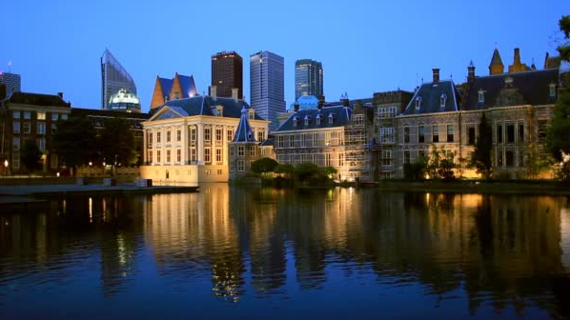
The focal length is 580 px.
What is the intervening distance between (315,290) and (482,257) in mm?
7111

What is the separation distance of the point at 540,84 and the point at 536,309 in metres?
58.6

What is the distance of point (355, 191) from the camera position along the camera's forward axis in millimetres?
60856

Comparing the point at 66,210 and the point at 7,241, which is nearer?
the point at 7,241

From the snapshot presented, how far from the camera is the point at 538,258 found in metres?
18.9

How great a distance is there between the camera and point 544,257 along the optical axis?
19008mm

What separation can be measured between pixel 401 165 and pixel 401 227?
4921 centimetres

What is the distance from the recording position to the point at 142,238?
80.0 ft

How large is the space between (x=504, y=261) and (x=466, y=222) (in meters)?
11.0

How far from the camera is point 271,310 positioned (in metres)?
13.1

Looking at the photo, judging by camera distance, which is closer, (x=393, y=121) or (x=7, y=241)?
(x=7, y=241)

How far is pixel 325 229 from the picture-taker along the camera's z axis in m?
27.1

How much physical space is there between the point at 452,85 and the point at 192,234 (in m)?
54.8

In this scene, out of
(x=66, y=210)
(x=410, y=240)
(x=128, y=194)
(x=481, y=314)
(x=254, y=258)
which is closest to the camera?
(x=481, y=314)

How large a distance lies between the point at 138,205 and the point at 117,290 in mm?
29193

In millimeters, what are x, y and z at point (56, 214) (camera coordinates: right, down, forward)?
(-14002, 3362, 35365)

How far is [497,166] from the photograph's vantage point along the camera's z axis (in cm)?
6686

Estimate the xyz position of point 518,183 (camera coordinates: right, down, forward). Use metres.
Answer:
(23.16, 2.32, 57.15)

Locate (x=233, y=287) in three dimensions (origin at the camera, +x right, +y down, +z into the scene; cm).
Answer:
(-138, 338, 1529)

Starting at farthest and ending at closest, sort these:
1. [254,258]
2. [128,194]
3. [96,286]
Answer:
[128,194] → [254,258] → [96,286]

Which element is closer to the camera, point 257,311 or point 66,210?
point 257,311

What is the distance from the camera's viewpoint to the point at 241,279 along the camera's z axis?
16.2m

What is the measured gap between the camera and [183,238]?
24223 mm
